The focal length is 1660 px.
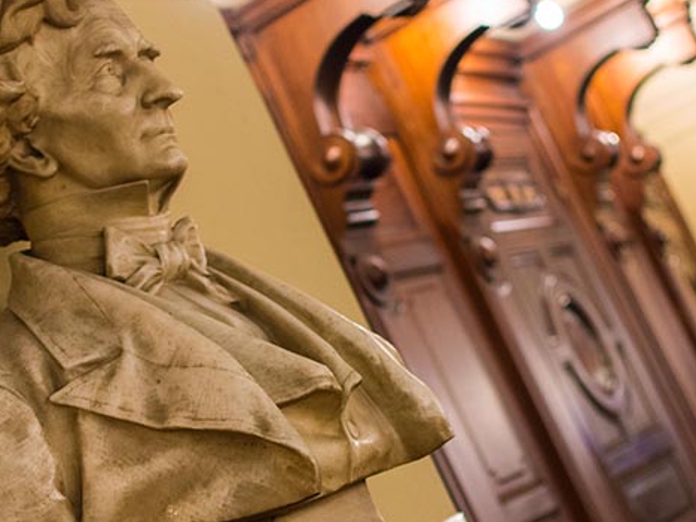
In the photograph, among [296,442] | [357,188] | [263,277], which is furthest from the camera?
[357,188]

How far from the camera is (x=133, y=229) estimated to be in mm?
2266

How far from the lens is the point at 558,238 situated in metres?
5.56

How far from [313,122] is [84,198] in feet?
6.67

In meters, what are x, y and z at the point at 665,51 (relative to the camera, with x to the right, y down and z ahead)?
(1.25, -0.83, 6.52)

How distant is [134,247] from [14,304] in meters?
0.17

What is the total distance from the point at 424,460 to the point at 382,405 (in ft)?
2.36

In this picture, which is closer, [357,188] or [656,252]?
[357,188]

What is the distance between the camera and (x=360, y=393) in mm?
2332

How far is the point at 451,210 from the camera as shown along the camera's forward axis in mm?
4836

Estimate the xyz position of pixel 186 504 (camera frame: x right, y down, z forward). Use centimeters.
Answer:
(-20, 30, 204)

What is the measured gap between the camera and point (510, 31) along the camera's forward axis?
5980mm

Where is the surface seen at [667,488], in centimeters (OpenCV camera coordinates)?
(105, 75, 539)

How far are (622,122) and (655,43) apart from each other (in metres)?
0.33

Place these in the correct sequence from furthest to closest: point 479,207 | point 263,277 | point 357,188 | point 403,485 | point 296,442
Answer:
point 479,207 → point 357,188 → point 403,485 → point 263,277 → point 296,442

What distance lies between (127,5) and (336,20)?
1.32 metres

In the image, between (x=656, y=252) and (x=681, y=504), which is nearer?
(x=681, y=504)

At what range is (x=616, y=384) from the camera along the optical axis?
5.39 meters

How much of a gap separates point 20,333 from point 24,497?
286 mm

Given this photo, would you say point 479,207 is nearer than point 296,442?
No

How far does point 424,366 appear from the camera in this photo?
4.38 metres

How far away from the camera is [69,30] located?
2.25 meters

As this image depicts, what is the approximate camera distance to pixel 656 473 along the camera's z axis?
5.37 m
